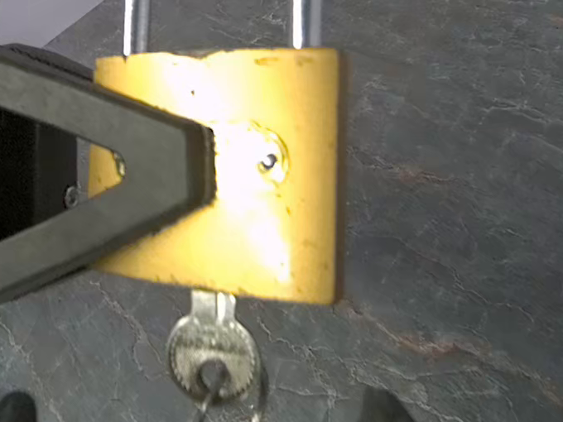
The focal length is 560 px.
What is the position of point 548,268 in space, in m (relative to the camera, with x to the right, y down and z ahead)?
(0.150, 0.026, 0.360)

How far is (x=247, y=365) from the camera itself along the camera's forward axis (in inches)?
4.73

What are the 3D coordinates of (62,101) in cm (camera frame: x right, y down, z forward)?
(-4.6, -2.1, 10.9)

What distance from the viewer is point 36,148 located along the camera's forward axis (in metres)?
0.143

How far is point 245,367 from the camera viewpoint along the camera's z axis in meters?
0.120

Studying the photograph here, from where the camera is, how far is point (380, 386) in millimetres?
348

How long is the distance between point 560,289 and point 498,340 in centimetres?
4.6

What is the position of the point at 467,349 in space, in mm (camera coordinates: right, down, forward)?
(99, 68, 348)

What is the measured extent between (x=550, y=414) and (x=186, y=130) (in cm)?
28.7

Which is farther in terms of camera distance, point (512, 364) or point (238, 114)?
point (512, 364)

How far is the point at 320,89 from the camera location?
0.105m

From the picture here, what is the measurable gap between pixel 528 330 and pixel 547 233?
0.192 feet

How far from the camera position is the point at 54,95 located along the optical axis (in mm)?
109

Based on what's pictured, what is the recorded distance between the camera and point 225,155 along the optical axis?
0.109 meters

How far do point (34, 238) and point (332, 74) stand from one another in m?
0.068

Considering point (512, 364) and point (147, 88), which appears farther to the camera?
point (512, 364)

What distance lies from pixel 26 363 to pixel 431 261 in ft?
0.940

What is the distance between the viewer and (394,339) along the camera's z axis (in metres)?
0.359

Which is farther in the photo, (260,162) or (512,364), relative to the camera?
(512,364)

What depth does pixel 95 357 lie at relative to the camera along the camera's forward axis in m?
0.394

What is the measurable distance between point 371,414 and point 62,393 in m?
0.341
